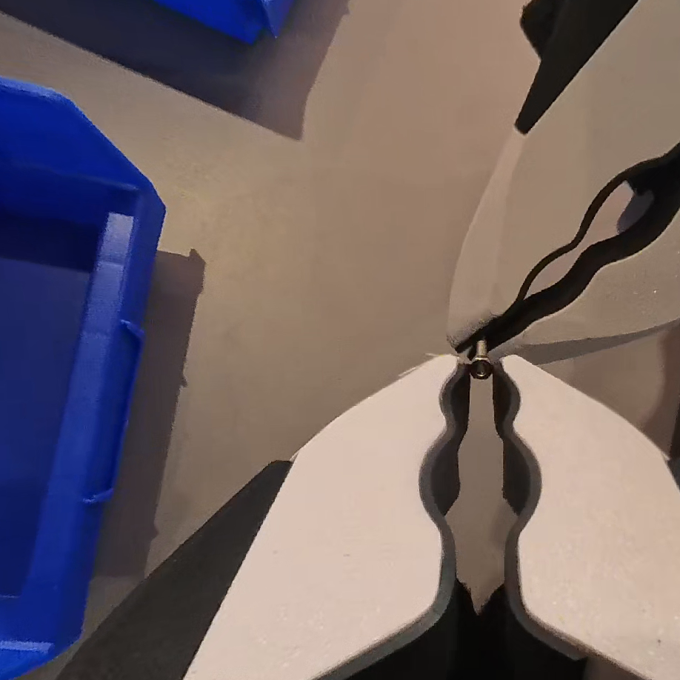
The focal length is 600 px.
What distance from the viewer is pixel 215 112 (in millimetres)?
362

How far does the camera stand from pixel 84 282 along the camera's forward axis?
34.2cm

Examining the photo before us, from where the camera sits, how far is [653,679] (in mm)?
54

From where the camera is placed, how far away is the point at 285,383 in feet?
1.090

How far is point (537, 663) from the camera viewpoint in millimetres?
63

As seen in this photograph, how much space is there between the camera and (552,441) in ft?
0.304

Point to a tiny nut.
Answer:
[478,368]

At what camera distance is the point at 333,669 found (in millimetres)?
63
